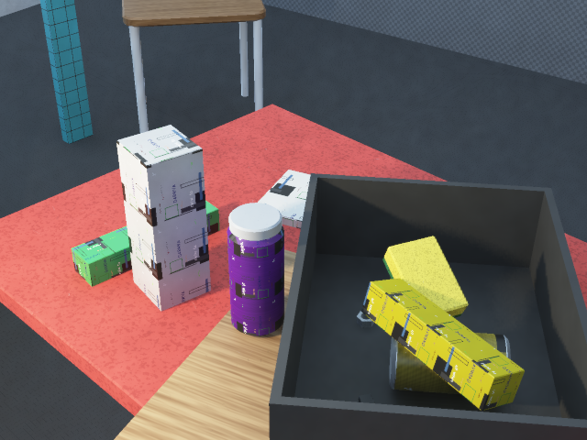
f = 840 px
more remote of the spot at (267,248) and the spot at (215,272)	the spot at (215,272)
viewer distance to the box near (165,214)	95 centimetres
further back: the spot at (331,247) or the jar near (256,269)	the spot at (331,247)
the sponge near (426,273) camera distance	91 centimetres
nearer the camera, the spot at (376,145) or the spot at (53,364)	the spot at (53,364)
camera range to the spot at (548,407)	88 centimetres
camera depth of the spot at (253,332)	97 centimetres
